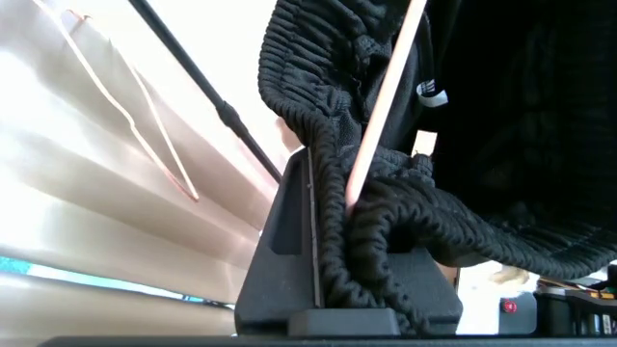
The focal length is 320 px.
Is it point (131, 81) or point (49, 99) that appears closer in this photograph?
point (49, 99)

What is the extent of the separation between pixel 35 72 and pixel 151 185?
1.015ft

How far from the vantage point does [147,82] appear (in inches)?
26.57

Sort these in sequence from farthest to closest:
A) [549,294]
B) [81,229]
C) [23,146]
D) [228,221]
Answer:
[228,221], [549,294], [81,229], [23,146]

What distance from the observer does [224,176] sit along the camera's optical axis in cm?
100.7

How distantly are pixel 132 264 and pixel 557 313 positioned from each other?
1.039 metres

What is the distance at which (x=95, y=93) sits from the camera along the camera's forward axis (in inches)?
23.46

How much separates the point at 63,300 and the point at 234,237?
52.9 cm

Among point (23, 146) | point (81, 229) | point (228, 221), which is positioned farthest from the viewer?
point (228, 221)

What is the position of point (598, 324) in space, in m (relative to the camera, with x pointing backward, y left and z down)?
(-0.736, -0.689, 0.354)

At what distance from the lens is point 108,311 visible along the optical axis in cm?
69.0

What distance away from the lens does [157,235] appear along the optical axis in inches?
33.13

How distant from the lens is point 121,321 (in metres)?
0.739

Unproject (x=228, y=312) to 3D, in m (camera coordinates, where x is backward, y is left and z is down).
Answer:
(-1.081, 0.263, 0.478)

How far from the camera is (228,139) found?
1.033 m

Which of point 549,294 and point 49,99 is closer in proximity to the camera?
point 49,99

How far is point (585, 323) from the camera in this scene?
751 millimetres

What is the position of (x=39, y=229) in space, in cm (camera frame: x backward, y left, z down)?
(-53.4, 45.5, 9.5)

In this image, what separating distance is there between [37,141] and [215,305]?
72.1 centimetres

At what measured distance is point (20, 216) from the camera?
1.678 feet

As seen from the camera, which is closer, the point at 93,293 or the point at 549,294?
the point at 93,293

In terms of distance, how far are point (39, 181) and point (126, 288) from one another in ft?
0.984

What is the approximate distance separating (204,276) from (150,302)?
0.709 feet
